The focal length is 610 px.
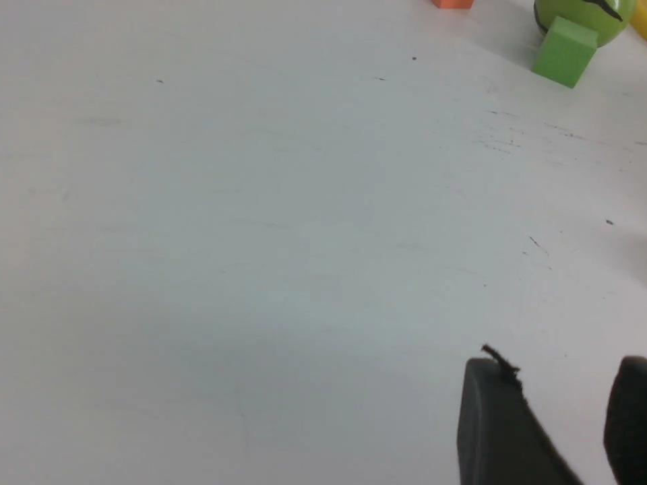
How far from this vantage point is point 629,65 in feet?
1.769

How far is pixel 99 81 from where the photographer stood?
33.6cm

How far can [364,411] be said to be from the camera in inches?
9.02

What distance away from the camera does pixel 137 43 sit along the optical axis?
1.219 feet

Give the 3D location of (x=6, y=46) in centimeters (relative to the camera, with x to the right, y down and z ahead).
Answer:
(-17.4, -10.8, 33.8)

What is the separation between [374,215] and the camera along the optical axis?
1.022 feet

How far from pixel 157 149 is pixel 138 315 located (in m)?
0.105

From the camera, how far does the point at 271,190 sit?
30.6cm

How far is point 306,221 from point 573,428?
14.7cm

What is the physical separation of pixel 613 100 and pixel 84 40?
1.265 ft

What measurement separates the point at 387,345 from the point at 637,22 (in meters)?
0.510

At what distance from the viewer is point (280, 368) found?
9.19 inches

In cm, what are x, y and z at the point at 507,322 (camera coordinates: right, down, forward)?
(8.5, 3.7, 28.1)

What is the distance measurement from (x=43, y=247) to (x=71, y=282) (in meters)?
0.022

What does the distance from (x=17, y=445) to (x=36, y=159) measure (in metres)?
0.141

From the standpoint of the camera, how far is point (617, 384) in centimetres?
11.0

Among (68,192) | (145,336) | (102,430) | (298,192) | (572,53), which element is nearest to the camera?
(102,430)

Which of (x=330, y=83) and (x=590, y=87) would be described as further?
(x=590, y=87)

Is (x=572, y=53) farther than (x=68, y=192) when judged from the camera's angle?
Yes

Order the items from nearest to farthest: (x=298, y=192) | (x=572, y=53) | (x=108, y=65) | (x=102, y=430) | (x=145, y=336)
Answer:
(x=102, y=430) < (x=145, y=336) < (x=298, y=192) < (x=108, y=65) < (x=572, y=53)

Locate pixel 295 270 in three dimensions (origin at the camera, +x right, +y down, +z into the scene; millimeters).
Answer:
(-12, 13, 271)

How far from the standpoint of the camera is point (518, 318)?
284mm

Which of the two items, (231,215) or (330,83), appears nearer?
(231,215)
